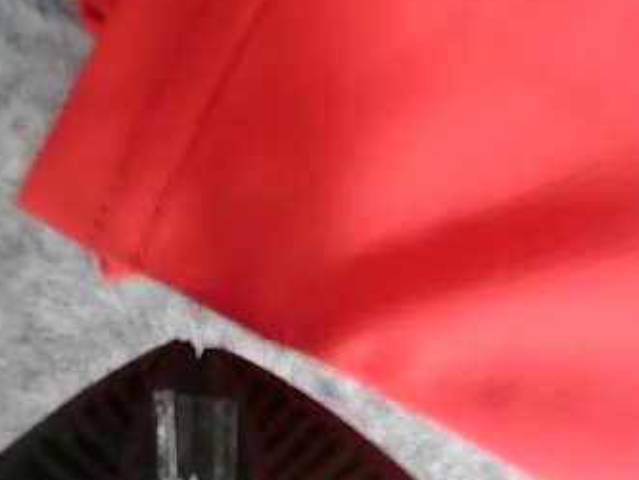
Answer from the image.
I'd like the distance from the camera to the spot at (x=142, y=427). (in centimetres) 11.0 centimetres from the camera.
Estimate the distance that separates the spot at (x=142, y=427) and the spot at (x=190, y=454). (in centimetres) roughly 1.2 centimetres
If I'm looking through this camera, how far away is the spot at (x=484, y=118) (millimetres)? About 149 millimetres from the camera.
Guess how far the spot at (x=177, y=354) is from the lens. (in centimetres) It's 12.6 centimetres away.
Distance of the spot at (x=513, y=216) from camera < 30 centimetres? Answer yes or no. yes
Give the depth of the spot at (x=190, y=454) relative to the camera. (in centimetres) 11.9 centimetres or so.
